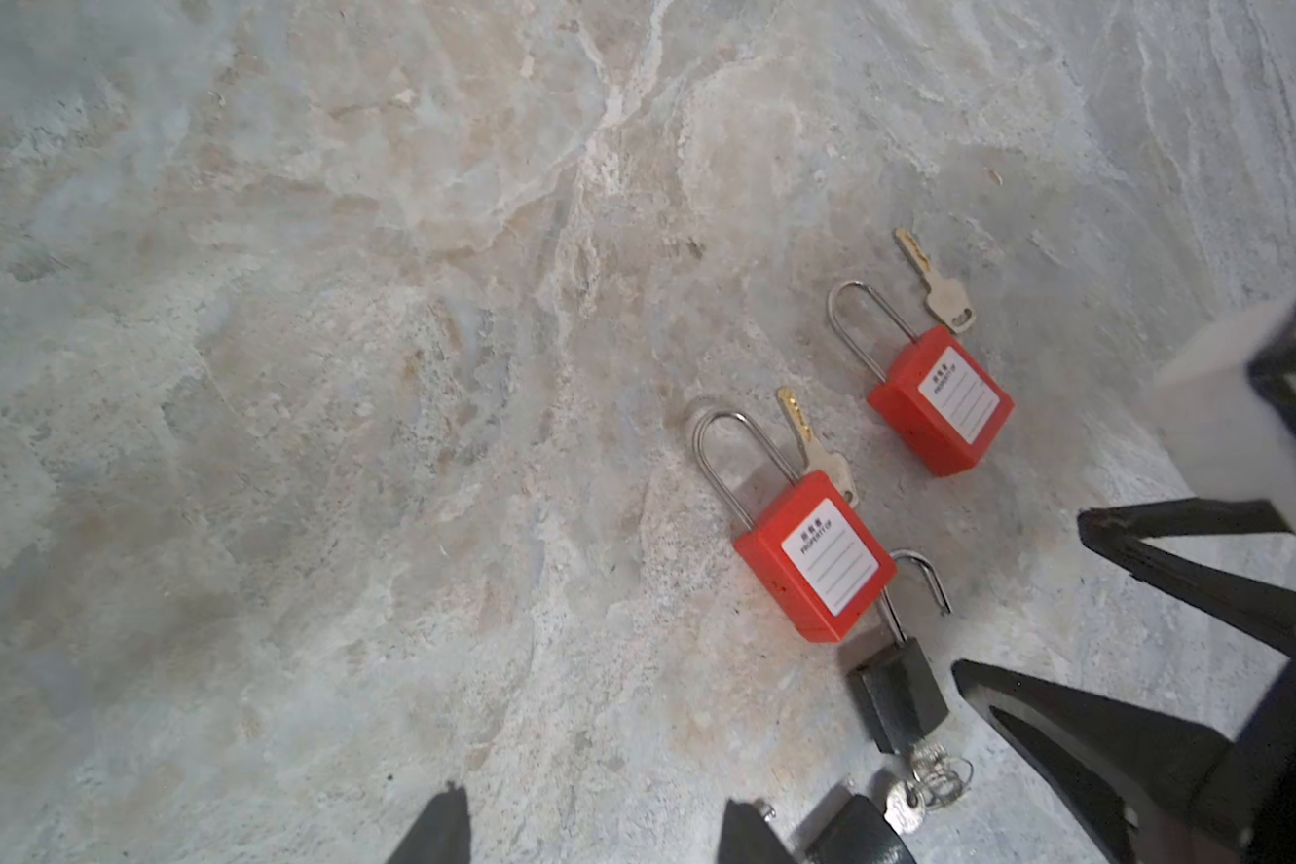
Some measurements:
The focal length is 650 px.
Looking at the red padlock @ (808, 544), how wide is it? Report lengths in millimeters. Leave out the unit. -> 42
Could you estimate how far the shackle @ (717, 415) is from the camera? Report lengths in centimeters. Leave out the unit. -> 26.0
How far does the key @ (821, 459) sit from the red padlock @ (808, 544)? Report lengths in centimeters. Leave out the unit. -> 4.5
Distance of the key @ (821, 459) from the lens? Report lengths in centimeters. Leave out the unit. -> 26.5
